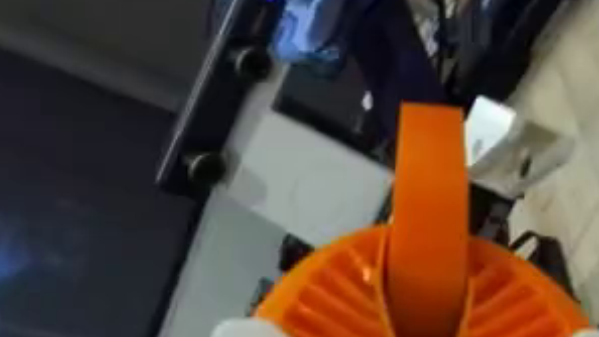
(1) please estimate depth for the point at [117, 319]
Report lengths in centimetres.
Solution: 307.9 cm
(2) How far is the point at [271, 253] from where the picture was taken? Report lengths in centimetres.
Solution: 361.3 cm
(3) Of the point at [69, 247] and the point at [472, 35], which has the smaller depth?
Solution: the point at [472, 35]
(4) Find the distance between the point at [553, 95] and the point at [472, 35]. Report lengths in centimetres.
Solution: 18.1 cm
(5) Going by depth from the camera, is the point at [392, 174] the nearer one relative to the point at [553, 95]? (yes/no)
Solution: yes
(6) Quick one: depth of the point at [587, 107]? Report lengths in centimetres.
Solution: 63.3 cm
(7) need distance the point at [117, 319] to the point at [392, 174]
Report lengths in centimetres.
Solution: 286.7 cm
